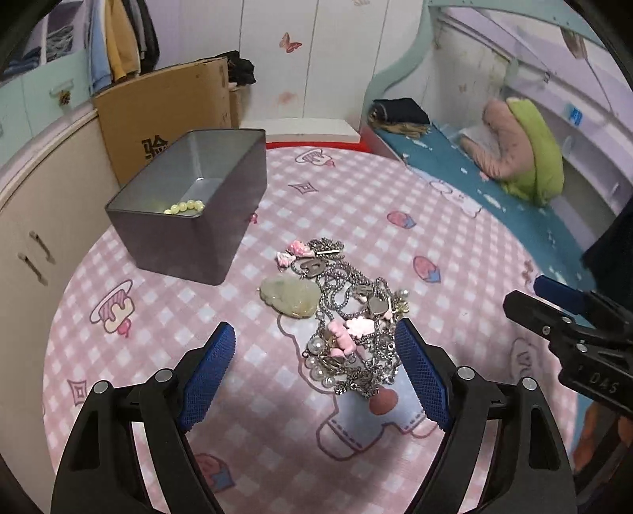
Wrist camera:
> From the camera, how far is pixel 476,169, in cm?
Roughly 108.6cm
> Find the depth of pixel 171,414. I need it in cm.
Roughly 5.3cm
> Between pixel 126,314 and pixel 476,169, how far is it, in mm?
Roughly 1543mm
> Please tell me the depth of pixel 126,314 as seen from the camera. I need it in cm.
Roughly 15.1cm
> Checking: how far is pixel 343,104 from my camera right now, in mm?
Roughly 1284mm
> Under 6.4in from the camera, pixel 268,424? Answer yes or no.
Yes
